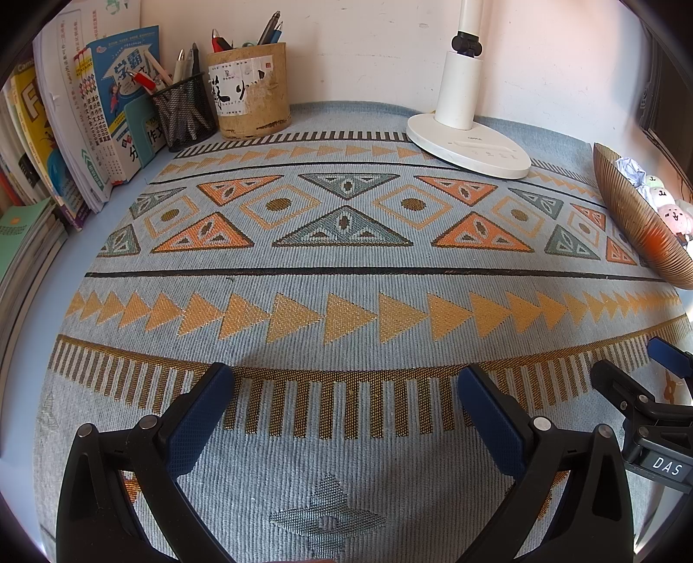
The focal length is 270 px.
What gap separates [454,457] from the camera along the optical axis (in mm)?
88

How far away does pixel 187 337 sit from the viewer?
0.396ft

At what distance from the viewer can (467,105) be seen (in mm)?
233

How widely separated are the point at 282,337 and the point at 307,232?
0.239 ft

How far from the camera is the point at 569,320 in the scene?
12.5 cm

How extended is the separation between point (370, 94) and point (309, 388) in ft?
1.21

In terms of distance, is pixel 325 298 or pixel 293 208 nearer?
pixel 325 298

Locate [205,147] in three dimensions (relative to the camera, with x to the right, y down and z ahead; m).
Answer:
(-0.171, -0.175, 0.263)

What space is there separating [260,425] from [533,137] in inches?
19.92

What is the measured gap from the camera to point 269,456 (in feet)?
0.29

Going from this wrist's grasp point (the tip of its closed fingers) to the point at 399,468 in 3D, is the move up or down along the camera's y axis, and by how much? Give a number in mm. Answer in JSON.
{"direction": "down", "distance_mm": 37}

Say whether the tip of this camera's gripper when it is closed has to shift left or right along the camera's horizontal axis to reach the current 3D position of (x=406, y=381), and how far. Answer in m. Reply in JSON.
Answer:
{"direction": "right", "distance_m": 0.028}

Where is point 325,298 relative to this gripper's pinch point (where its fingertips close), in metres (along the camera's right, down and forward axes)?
(-0.009, -0.030, 0.005)

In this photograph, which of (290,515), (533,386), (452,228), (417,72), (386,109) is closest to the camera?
(290,515)

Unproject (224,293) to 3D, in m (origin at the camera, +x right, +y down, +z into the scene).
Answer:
(-0.066, 0.002, 0.137)

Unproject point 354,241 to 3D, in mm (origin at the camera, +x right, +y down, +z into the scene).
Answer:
(6, -29, 160)

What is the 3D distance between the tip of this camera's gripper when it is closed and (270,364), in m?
0.04

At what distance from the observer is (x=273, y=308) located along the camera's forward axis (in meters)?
0.13

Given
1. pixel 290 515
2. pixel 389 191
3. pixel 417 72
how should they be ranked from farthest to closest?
1. pixel 417 72
2. pixel 389 191
3. pixel 290 515

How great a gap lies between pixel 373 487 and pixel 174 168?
33.8 centimetres

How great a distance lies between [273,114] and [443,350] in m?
0.30

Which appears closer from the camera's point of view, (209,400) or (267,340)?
(209,400)

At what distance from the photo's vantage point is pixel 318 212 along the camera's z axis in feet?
0.58

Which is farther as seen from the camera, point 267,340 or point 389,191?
point 389,191

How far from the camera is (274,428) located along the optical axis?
0.319ft

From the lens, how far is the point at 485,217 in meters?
0.18

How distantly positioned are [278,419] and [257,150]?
0.26 metres
